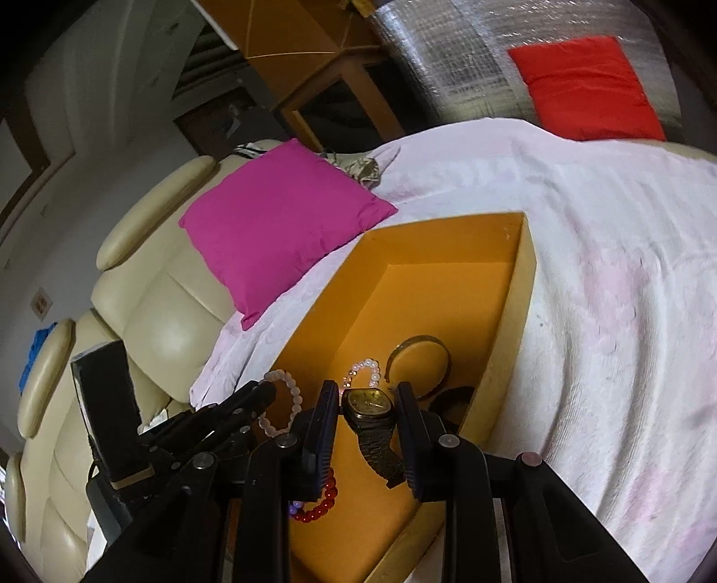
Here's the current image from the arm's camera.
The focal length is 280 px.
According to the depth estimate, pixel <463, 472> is six centimetres from the camera.
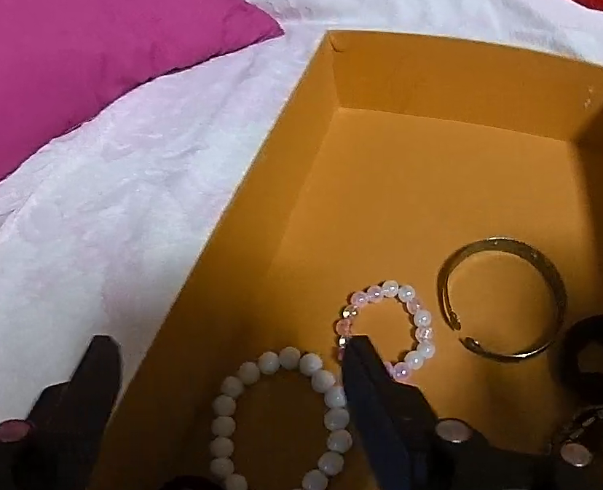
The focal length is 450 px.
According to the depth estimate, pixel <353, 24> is forty-nine centimetres from the camera.
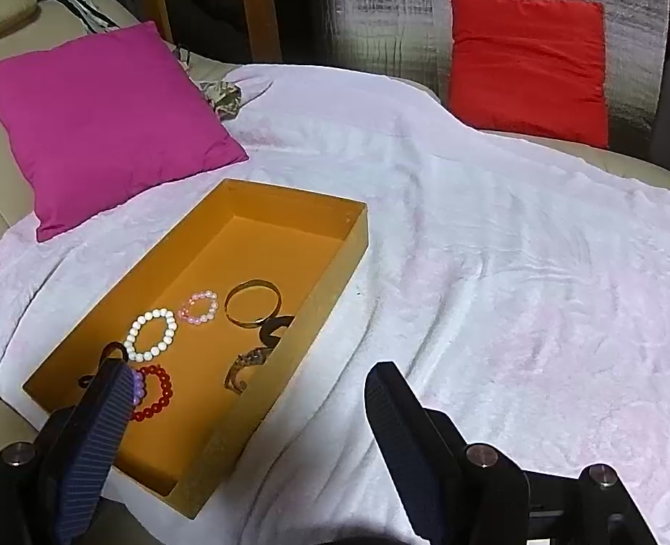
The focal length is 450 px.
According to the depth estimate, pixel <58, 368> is thirty-seven centimetres from the camera.
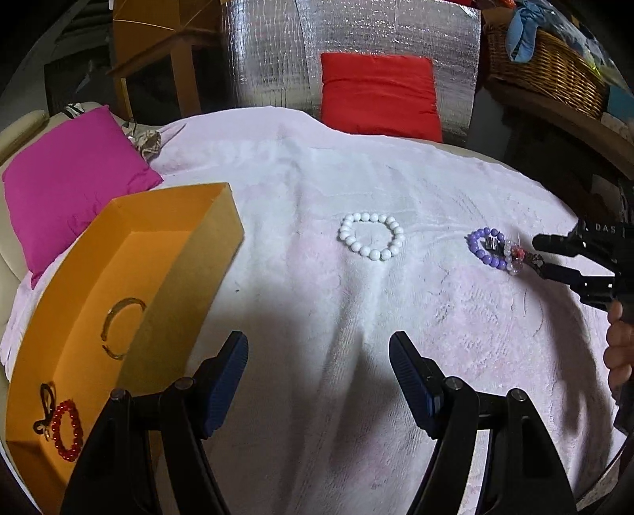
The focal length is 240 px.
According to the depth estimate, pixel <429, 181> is thirty-three centimetres from the camera.
